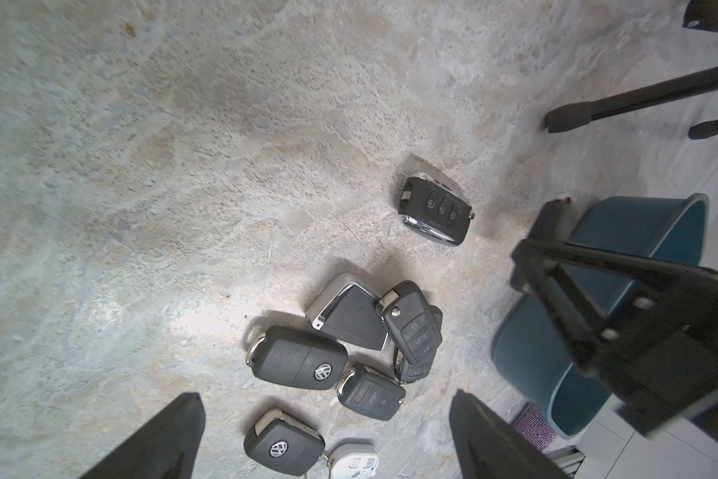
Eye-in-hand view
the car key near x=294, y=357 distance from fingertips: 0.07 m
